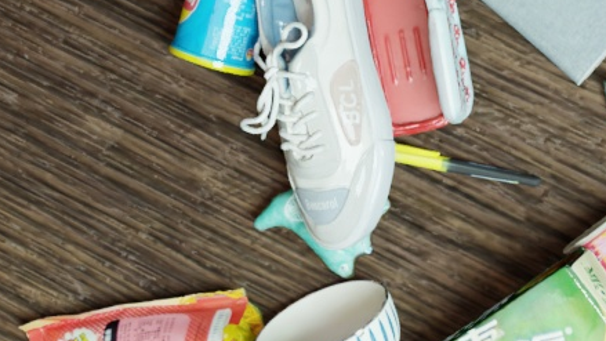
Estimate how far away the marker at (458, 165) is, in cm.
101.5
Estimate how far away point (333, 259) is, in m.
1.02
